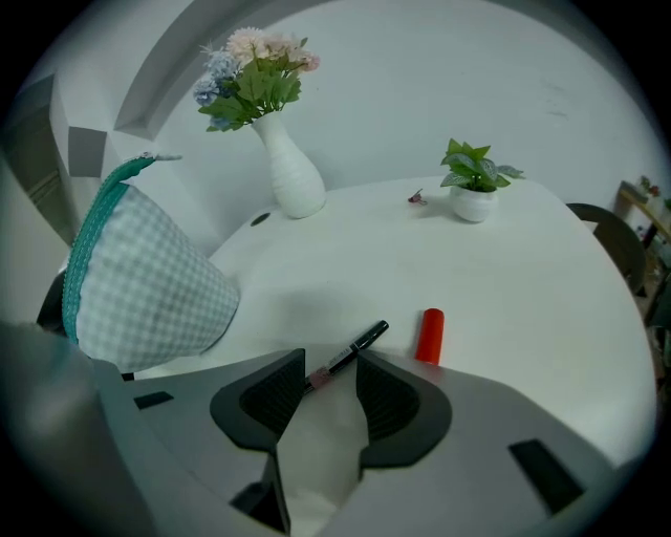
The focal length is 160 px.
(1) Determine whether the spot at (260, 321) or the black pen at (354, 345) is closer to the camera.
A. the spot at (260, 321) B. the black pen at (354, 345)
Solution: B
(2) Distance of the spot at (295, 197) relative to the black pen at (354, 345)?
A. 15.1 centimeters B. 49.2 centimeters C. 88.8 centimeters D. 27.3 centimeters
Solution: D
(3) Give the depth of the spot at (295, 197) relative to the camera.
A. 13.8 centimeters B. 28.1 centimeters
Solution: B
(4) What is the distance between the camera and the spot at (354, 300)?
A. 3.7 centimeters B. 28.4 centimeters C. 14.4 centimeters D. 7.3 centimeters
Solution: C
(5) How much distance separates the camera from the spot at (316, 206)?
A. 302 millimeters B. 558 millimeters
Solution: A
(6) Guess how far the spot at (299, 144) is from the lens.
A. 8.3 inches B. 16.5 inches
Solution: B
